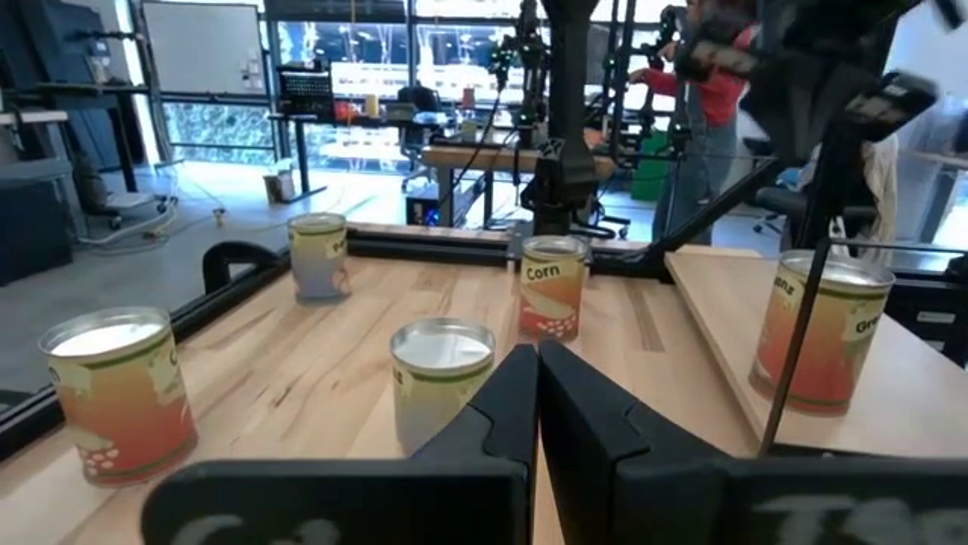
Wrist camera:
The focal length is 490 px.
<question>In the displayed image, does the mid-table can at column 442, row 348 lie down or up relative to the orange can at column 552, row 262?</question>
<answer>Down</answer>
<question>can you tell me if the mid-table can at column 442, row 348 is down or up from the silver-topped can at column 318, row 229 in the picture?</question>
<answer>Down</answer>
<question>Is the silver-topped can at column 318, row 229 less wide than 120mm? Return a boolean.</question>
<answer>True</answer>
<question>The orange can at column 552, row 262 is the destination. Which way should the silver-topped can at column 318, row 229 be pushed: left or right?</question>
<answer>Right</answer>
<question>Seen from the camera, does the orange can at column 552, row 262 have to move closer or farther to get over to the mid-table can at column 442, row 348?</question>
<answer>Closer</answer>
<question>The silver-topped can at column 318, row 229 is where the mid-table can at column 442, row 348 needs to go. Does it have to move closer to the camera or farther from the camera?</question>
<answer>Farther</answer>
